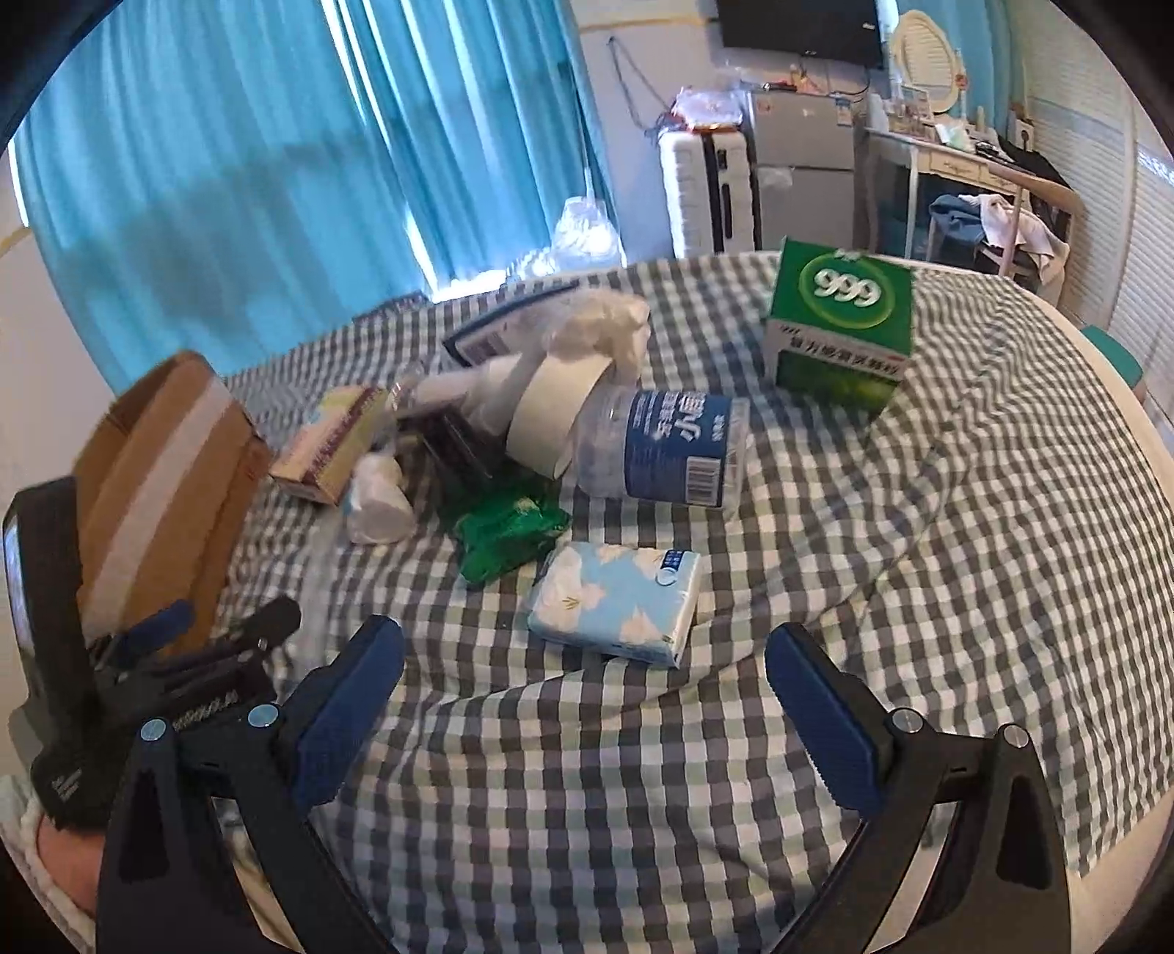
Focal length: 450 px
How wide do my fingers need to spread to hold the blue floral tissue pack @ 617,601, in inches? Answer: 2 in
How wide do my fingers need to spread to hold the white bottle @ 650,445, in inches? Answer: 2 in
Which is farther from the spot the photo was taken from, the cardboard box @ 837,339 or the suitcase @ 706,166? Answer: the suitcase
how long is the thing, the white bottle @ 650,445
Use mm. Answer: 88 mm
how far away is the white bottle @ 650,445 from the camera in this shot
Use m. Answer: 0.22 m
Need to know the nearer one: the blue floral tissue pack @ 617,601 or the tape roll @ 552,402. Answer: the blue floral tissue pack
